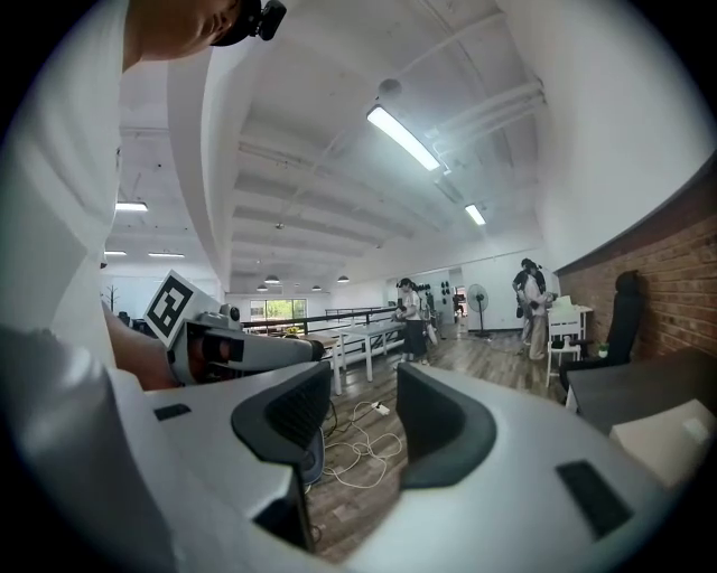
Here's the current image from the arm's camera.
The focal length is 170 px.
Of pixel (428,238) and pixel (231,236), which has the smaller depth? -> pixel (231,236)
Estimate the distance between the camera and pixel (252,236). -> 424 cm
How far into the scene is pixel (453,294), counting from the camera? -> 475 cm
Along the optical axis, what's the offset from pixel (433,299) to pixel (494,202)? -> -188 cm
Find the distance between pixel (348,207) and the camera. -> 375 cm
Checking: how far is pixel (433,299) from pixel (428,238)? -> 192 cm
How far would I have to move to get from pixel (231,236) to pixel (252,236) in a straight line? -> 64 cm
